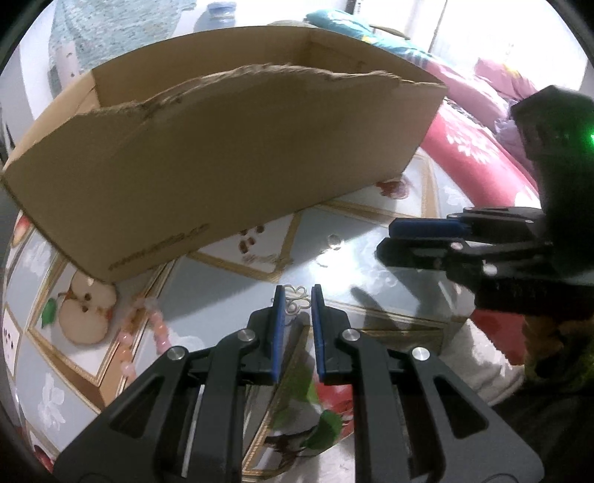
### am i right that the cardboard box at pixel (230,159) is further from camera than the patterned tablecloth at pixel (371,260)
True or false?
false

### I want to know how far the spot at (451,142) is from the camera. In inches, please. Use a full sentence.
The spot at (451,142) sits 10.5 inches from the camera.

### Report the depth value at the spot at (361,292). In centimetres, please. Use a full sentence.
From the lens, the spot at (361,292) is about 14.8 centimetres away.

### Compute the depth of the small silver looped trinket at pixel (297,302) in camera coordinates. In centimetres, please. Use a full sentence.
In camera coordinates, the small silver looped trinket at pixel (297,302) has a depth of 13.9 centimetres.

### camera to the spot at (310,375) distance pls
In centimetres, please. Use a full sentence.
The spot at (310,375) lies at roughly 11.4 centimetres from the camera.

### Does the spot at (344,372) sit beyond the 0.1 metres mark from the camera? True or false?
false

